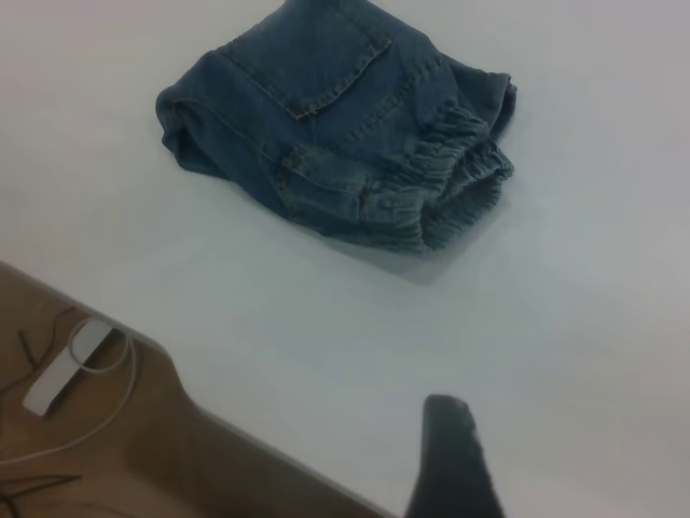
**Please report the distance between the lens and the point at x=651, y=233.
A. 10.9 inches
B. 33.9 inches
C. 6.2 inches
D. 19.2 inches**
D.

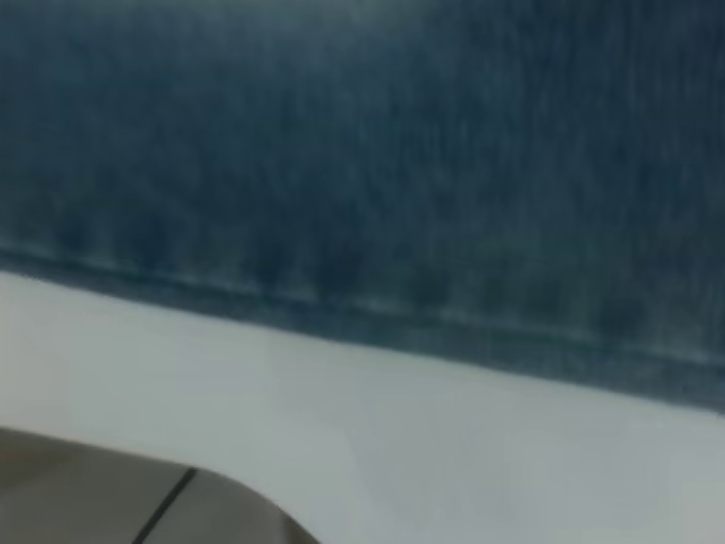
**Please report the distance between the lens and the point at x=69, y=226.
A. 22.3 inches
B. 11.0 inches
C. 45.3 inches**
B.

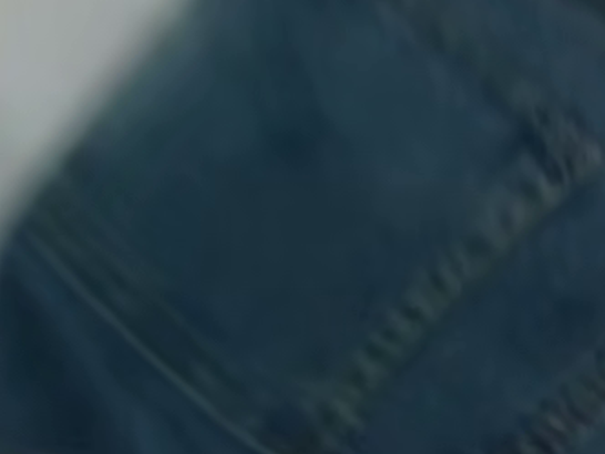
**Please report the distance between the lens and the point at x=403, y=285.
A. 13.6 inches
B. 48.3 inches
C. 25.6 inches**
A.

